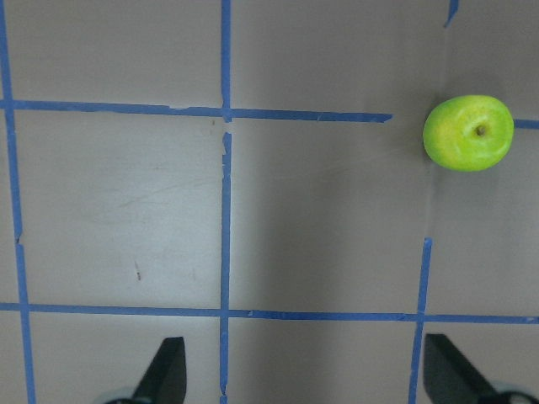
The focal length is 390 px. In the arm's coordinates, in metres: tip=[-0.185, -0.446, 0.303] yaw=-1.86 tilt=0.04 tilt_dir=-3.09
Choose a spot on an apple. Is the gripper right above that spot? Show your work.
Apple: at (469, 133)
Spot straight below the gripper: (278, 215)
Gap right in the image ≈ 0.186 m
Gap up in the image ≈ 0.091 m
Image right, in the arm's axes = (cos(yaw), sin(yaw)) = (cos(-1.86), sin(-1.86)) = (-0.285, -0.958)
Image up, in the arm's axes = (-sin(yaw), cos(yaw)) = (0.958, -0.285)
Move = gap right × image right + gap up × image up = 0.186 × (-0.285, -0.958) + 0.091 × (0.958, -0.285) = (0.034, -0.204) m
Target = tip + move = (-0.185, -0.446) + (0.034, -0.204) = (-0.151, -0.650) m
Length of the move = √(0.034² + (-0.204)²) = 0.207 m
Lined up (within 0.02 m)? 0.207 ≥ 0.02, so no
